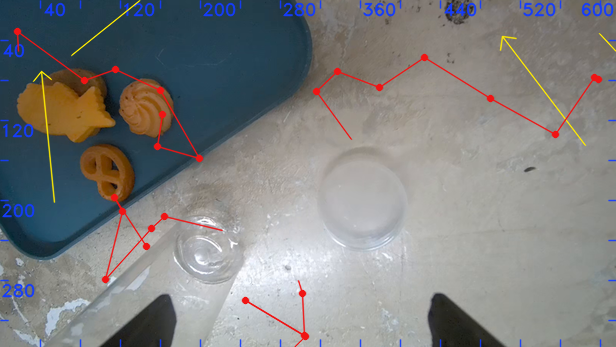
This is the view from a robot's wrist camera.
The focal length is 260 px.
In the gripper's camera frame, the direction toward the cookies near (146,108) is up.
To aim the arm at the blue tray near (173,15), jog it 10 cm to the left and 9 cm up.
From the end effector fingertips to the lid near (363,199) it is 12 cm.
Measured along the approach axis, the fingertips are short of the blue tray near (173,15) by 15 cm.
